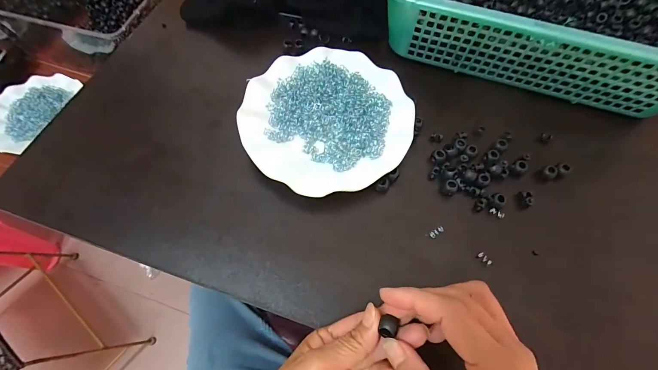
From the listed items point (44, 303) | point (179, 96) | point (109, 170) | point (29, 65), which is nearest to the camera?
point (109, 170)

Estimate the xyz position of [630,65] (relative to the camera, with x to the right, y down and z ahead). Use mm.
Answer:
(289, -115, 293)

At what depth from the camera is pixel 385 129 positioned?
0.331m

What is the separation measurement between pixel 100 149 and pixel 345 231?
0.282 m

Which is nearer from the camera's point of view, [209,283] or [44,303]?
[209,283]

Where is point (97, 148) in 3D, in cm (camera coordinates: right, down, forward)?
(-25.4, -4.0, 33.6)

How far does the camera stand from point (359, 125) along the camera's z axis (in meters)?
0.334

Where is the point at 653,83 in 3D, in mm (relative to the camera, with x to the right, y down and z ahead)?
(323, -100, 304)

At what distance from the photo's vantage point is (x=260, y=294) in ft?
0.894

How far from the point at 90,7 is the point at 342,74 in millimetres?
721

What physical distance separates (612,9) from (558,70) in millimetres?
176

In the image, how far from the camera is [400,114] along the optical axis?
33.7 cm

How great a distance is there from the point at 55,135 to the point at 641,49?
591mm

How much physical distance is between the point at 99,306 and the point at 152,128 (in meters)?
0.837

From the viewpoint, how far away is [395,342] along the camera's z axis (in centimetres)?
20.3

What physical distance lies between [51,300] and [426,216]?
1094 mm

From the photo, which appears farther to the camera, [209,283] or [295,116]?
[295,116]

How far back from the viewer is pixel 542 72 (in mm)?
337

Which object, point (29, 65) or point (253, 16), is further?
point (29, 65)

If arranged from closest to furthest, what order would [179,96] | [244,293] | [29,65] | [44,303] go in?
[244,293]
[179,96]
[29,65]
[44,303]

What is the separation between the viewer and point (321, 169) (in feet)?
1.033

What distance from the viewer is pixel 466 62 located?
36.1 cm

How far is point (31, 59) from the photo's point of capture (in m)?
0.643
